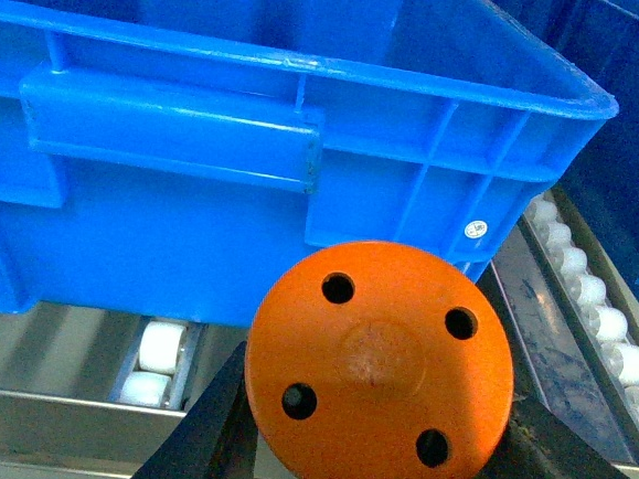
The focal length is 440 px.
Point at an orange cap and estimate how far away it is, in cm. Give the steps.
Pixel: (379, 372)
Opposite edges: (244, 376), (513, 376)
Span in pixels = 513 - 244 = 269 px
Real span ~ 4.5 cm
Depth = focal length * real span / span in pixels = 440 * 4.5 / 269 = 7.4 cm
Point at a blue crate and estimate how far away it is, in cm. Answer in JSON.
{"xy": [212, 166], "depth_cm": 15.0}
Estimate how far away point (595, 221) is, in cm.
41.6
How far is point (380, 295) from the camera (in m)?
0.075
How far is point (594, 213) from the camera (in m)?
0.419
